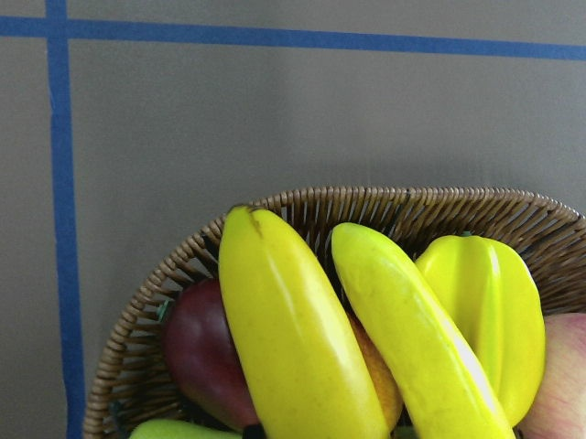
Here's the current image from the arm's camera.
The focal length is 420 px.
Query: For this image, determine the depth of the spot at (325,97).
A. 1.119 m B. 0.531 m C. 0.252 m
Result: C
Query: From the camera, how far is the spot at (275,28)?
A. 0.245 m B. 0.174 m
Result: A
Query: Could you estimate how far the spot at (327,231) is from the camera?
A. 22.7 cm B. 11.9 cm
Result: A
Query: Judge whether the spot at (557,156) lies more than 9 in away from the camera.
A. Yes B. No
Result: A
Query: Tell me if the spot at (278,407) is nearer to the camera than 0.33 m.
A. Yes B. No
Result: A
